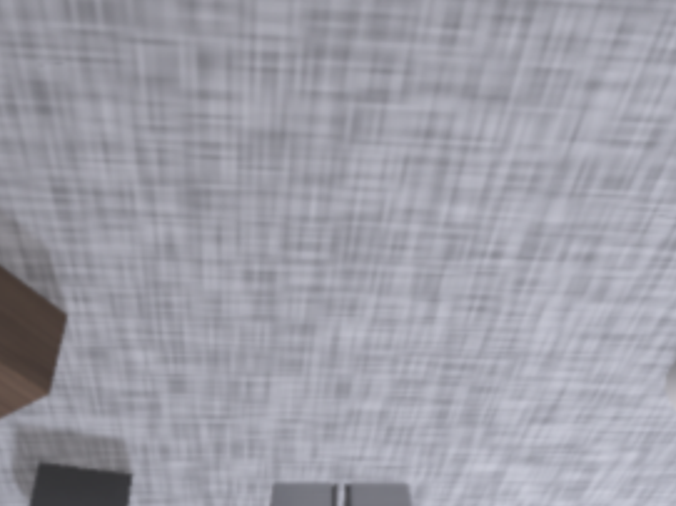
1. From where the camera sits, does the spot at (x=1, y=3) lie nearer than the spot at (x=66, y=223)? (Y/N)
Y
2. More than 42 cm between the camera and the spot at (x=325, y=218)? (Y/N)
N
3. In this picture, how far from the camera is the spot at (x=235, y=260)?
Around 26 cm
